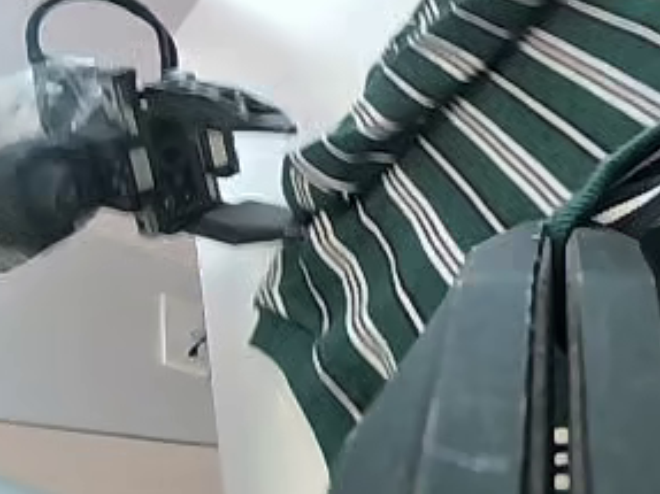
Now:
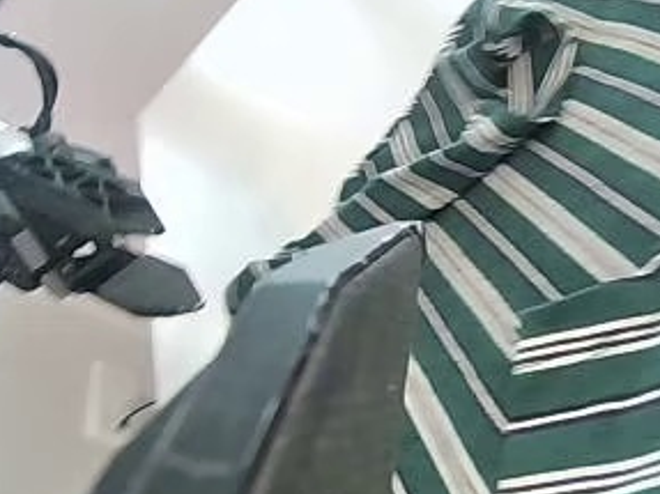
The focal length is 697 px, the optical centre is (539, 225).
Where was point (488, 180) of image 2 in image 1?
[526, 46]
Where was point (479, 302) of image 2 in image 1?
[525, 178]
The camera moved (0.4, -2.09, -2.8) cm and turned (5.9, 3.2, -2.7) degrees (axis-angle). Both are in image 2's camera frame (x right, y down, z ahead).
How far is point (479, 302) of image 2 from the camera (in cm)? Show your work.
Same point in image 1: (525, 178)
Lens distortion: small
Corrected for the turn = (525, 178) rotated by (-5.9, -3.2, 2.7) degrees = (487, 248)
Parallax in y = 248 - 302 = -54 px
Pixels from centre = 248 - 225 = 23 px
Depth = (focal length * move down - pixels from centre * move ahead) / parallax = (697 * (-2.09) - 23 * (-2.8)) / (-54) = (-1456.73 - (-64.4)) / (-54) = -1392.33 / (-54) = 25.8 cm
